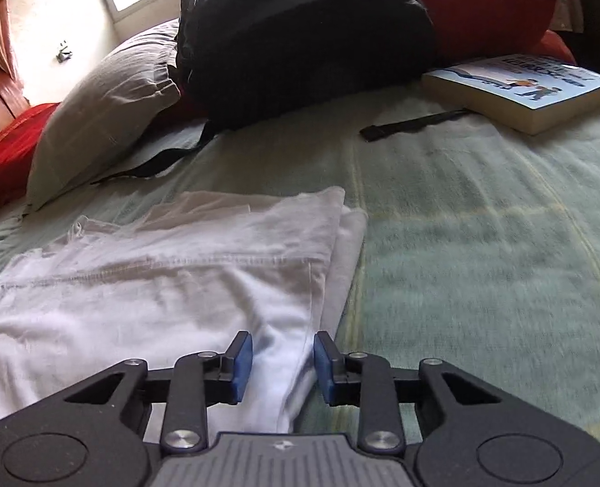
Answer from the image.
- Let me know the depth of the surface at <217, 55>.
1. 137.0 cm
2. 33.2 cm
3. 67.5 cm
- 2
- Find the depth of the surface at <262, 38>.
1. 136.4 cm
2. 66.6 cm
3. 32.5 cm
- 3
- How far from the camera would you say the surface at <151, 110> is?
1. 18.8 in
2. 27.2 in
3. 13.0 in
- 1
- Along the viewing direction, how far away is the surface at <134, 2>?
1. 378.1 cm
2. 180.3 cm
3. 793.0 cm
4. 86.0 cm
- 2
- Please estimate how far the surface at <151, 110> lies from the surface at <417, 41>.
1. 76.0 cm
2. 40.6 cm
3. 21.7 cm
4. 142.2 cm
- 2
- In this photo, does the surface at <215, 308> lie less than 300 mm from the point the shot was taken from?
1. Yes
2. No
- 1
